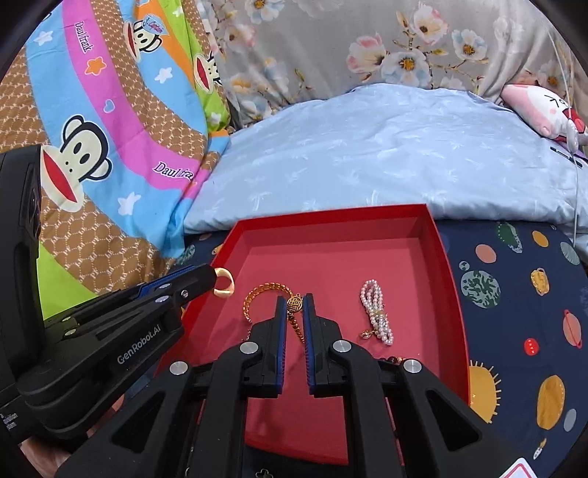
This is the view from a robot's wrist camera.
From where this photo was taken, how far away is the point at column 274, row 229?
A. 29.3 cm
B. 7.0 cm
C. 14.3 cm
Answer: A.
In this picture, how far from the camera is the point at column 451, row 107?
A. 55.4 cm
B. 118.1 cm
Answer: A.
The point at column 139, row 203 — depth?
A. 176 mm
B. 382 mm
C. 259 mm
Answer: B.
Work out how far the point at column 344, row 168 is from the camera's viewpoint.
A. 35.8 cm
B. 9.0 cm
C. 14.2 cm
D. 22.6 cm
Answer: A.
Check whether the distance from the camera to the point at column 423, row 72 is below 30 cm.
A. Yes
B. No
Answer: B.
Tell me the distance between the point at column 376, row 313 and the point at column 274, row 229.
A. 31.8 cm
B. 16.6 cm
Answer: B.
